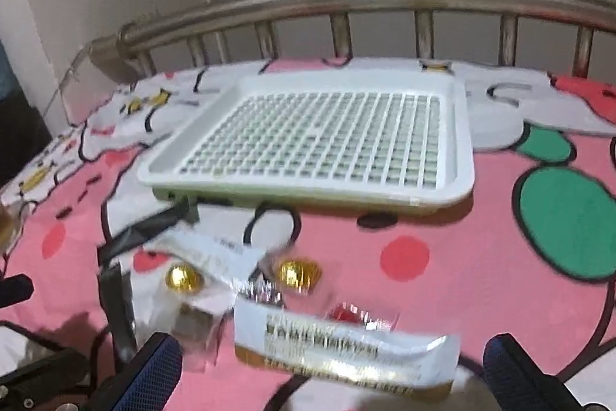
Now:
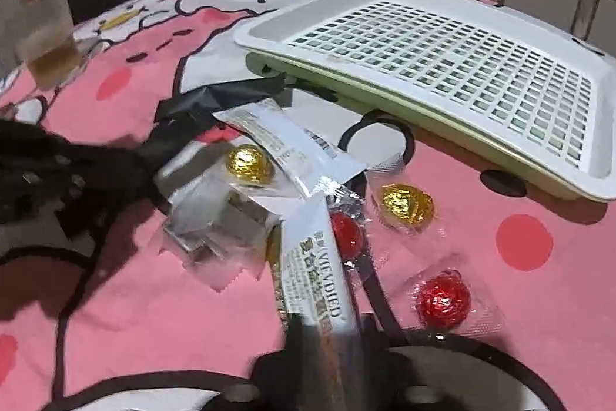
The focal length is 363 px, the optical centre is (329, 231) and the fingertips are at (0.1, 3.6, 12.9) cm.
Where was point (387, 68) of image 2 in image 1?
[262, 165]
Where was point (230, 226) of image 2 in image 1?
[184, 331]
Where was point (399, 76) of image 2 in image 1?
[273, 169]
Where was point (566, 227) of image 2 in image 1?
[438, 232]
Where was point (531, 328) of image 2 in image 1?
[426, 318]
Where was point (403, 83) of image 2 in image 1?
[276, 176]
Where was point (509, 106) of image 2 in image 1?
[367, 158]
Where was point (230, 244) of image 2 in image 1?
[188, 343]
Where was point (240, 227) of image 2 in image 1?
[191, 330]
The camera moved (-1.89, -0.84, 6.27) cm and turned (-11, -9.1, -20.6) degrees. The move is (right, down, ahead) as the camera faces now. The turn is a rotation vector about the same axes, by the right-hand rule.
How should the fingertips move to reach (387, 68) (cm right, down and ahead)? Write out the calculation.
In image 1: (262, 165)
Lens distortion: too large to triangulate
Depth ≈ 26.9 cm
Right of the camera ≈ 4.7 cm
Down from the camera ≈ -13.1 cm
From the fingertips = (right, down, depth) - fingertips = (4.7, -13.1, 26.9) - (0.1, 3.6, 12.9) = (4.6, -16.7, 14.0) cm
Between the fingers? no
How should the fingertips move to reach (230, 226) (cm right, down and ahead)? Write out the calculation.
In image 1: (184, 331)
Lens distortion: too large to triangulate
Depth ≈ 16.3 cm
Right of the camera ≈ -4.6 cm
Down from the camera ≈ -0.2 cm
From the fingertips = (right, down, depth) - fingertips = (-4.6, -0.2, 16.3) - (0.1, 3.6, 12.9) = (-4.7, -3.8, 3.4) cm
Between the fingers? no
